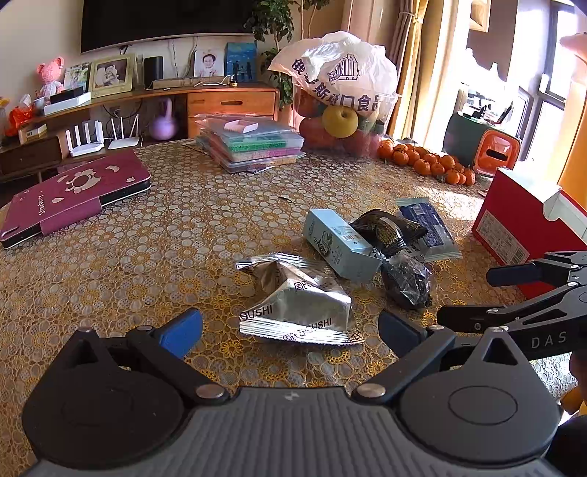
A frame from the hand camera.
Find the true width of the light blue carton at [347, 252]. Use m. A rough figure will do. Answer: Roughly 0.04 m.
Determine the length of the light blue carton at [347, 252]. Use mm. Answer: Roughly 90 mm.
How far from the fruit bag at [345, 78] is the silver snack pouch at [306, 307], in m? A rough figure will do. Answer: Approximately 0.39 m.
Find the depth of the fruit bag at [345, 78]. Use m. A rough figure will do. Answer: Estimated at 0.39 m.
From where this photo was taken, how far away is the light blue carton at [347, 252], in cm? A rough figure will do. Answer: Estimated at 23 cm.
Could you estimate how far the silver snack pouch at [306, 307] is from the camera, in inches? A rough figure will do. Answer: Looks like 7 in.
